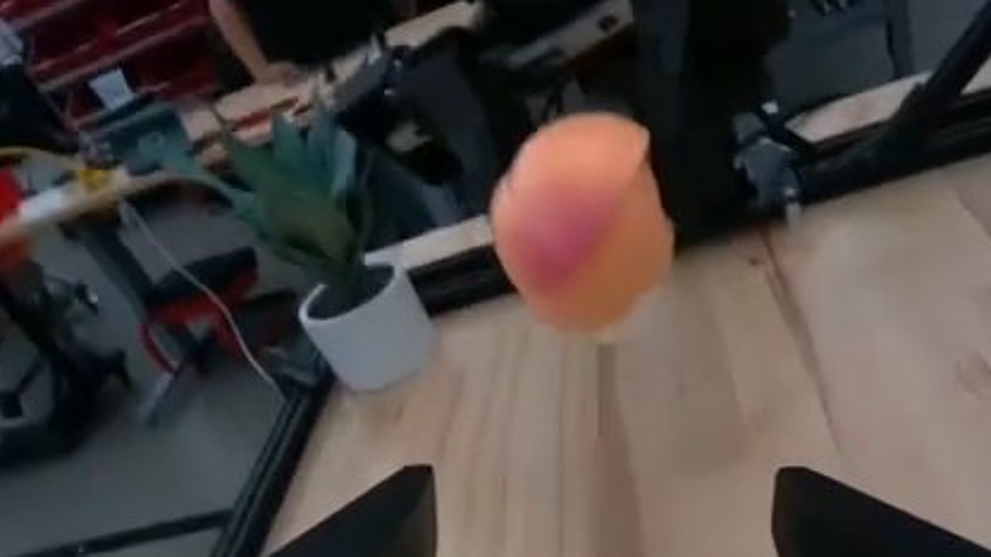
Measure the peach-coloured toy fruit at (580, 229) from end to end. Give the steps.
Actual span ≈ 5.5 cm
Edge pixels: (553, 123), (606, 326)
Span in the image = sqrt((606 - 553)^2 + (326 - 123)^2) = 210 px
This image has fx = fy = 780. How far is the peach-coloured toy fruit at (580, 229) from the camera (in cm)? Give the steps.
Depth = focal length * actual span / span in the image = 780 * 5.5 / 210 = 20.4 cm
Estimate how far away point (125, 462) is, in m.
2.59
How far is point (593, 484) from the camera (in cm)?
47.5
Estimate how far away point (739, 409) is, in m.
0.48
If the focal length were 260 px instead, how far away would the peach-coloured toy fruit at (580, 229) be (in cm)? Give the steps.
Depth = focal length * actual span / span in the image = 260 * 5.5 / 210 = 6.8 cm
